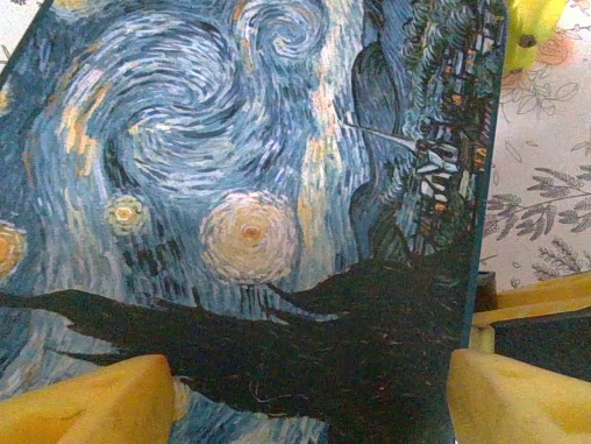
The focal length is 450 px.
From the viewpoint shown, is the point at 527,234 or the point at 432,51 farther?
the point at 527,234

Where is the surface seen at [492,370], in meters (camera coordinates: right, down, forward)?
(0.035, 0.026, 0.080)

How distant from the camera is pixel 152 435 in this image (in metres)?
0.09

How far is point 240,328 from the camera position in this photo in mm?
101

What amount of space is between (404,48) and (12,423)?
5.00 inches

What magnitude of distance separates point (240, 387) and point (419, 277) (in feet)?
0.17

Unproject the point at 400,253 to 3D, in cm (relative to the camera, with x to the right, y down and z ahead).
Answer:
(2.7, 0.8, 11.4)

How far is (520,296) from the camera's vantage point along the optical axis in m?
0.17

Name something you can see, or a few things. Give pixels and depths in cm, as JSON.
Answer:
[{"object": "starry lid", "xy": [237, 163], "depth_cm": 11.2}]

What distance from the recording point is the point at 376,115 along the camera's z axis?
124mm

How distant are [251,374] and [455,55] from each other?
108 mm

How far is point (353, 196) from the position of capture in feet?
0.38

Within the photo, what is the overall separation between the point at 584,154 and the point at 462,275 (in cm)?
17.4

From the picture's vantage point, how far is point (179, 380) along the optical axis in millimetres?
96

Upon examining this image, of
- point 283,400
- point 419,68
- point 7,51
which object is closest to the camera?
point 283,400

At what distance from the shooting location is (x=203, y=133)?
11.3 cm

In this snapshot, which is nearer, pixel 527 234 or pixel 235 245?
pixel 235 245

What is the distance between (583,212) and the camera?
0.753 ft
